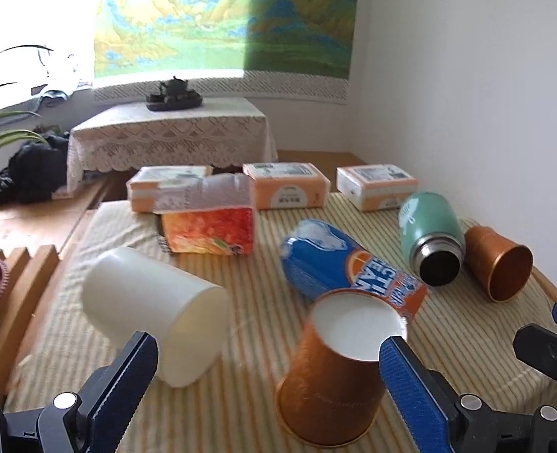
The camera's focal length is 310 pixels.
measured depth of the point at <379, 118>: 160 centimeters.
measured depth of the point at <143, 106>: 125 centimeters.
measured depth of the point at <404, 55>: 129 centimeters.
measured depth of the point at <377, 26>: 146 centimeters.
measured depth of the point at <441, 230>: 29 centimeters.
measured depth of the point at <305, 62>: 161 centimeters.
